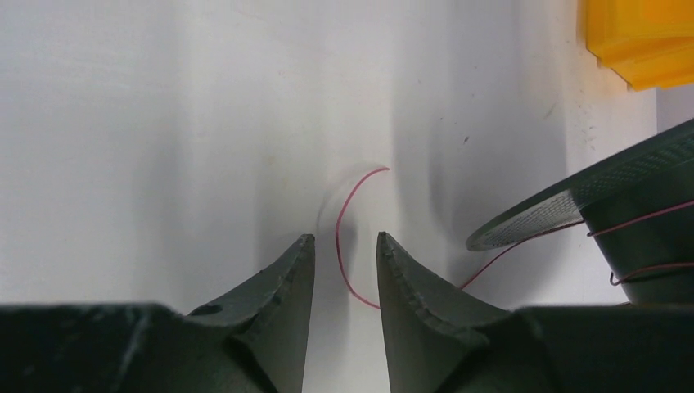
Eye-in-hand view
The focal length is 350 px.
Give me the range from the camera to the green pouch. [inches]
Not visible
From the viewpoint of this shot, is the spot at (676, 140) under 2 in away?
No
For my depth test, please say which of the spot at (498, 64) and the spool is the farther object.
The spot at (498, 64)
